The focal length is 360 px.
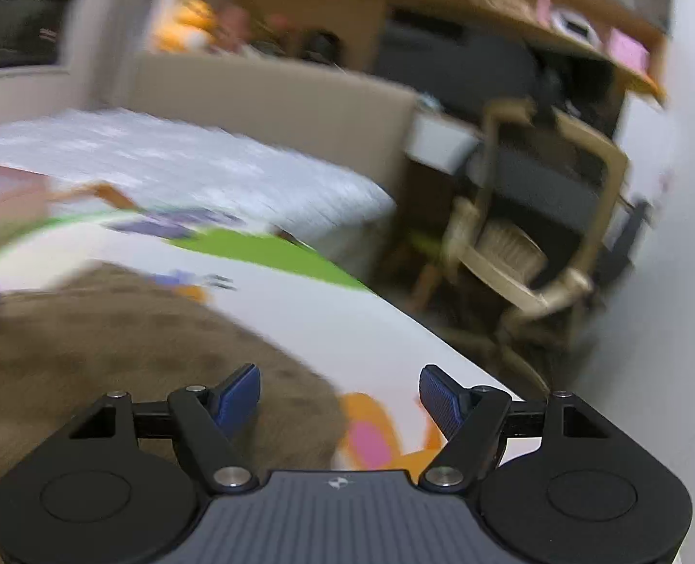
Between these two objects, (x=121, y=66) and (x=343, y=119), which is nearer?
(x=343, y=119)

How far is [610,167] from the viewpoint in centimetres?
61.3

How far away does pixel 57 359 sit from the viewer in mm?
116

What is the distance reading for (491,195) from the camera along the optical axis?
3.323 feet

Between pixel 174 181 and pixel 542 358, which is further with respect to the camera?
pixel 542 358

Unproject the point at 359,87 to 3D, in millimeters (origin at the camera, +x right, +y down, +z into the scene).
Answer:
(41, -626, 1046)

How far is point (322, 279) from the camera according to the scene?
13.80 inches

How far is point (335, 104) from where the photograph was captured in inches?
42.73

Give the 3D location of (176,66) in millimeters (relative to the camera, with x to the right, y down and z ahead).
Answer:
(-736, -940, 1243)

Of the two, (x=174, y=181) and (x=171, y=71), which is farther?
(x=171, y=71)

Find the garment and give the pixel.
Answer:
(92, 370)

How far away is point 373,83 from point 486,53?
0.57 metres

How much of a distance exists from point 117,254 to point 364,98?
979 millimetres

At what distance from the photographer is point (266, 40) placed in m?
1.27

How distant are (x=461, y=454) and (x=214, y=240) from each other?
34.5 centimetres

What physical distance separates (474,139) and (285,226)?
2.482 feet

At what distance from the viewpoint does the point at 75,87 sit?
5.278ft

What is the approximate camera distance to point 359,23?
1379 mm
